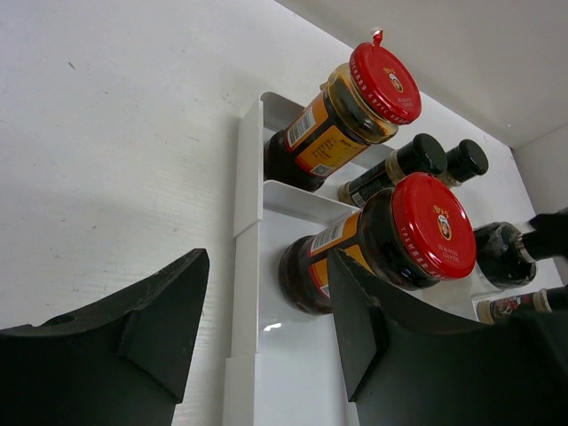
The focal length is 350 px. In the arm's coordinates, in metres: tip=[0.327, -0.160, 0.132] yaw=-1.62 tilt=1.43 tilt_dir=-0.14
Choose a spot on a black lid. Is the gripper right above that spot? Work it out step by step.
Black lid: at (468, 161)
Where the gripper would land: (176, 314)
Gap right in the picture: about 0.234 m
Gap up in the picture: about 0.159 m
Picture right, in the arm's axes = (cos(yaw), sin(yaw)) = (cos(-1.62), sin(-1.62)) = (-0.049, -0.999)
Picture up, in the arm's axes = (-sin(yaw), cos(yaw)) = (0.999, -0.049)
Move = gap right * picture right + gap up * picture up = 0.234 * (-0.049, -0.999) + 0.159 * (0.999, -0.049) = (0.147, -0.242) m
New position = tip + move = (0.327, -0.160) + (0.147, -0.242) = (0.474, -0.402) m
Length of the move = sqrt(0.147^2 + (-0.242)^2) = 0.283 m
Lined up (within 0.02 m)? 0.283 >= 0.02, so no
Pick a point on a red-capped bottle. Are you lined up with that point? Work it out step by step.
Red-capped bottle: at (411, 235)
Where the gripper would land: (176, 314)
Gap right in the picture: about 0.077 m
Gap up in the picture: about 0.023 m
Picture right, in the arm's axes = (cos(yaw), sin(yaw)) = (cos(-1.62), sin(-1.62)) = (-0.049, -0.999)
Picture up, in the arm's axes = (-sin(yaw), cos(yaw)) = (0.999, -0.049)
Move = gap right * picture right + gap up * picture up = 0.077 * (-0.049, -0.999) + 0.023 * (0.999, -0.049) = (0.019, -0.078) m
New position = tip + move = (0.327, -0.160) + (0.019, -0.078) = (0.346, -0.238) m
Length of the move = sqrt(0.019^2 + (-0.078)^2) = 0.080 m
Lined up (within 0.02 m)? 0.080 >= 0.02, so no
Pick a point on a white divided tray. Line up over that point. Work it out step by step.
White divided tray: at (282, 373)
Where the gripper would land: (176, 314)
Gap right in the picture: about 0.085 m
Gap up in the picture: about -0.032 m
Picture right, in the arm's axes = (cos(yaw), sin(yaw)) = (cos(-1.62), sin(-1.62)) = (-0.049, -0.999)
Picture up, in the arm's axes = (-sin(yaw), cos(yaw)) = (0.999, -0.049)
Move = gap right * picture right + gap up * picture up = 0.085 * (-0.049, -0.999) + (-0.032) * (0.999, -0.049) = (-0.036, -0.083) m
New position = tip + move = (0.327, -0.160) + (-0.036, -0.083) = (0.291, -0.243) m
Length of the move = sqrt((-0.036)^2 + (-0.083)^2) = 0.090 m
Lined up before the move (within 0.02 m)? 0.090 >= 0.02, so no
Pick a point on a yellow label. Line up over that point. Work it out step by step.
Yellow label: at (332, 150)
Where the gripper would land: (176, 314)
Gap right in the picture: about 0.078 m
Gap up in the picture: about 0.121 m
Picture right, in the arm's axes = (cos(yaw), sin(yaw)) = (cos(-1.62), sin(-1.62)) = (-0.049, -0.999)
Picture up, in the arm's axes = (-sin(yaw), cos(yaw)) = (0.999, -0.049)
Move = gap right * picture right + gap up * picture up = 0.078 * (-0.049, -0.999) + 0.121 * (0.999, -0.049) = (0.117, -0.084) m
New position = tip + move = (0.327, -0.160) + (0.117, -0.084) = (0.444, -0.244) m
Length of the move = sqrt(0.117^2 + (-0.084)^2) = 0.144 m
Lined up before the move (within 0.02 m)? 0.144 >= 0.02, so no
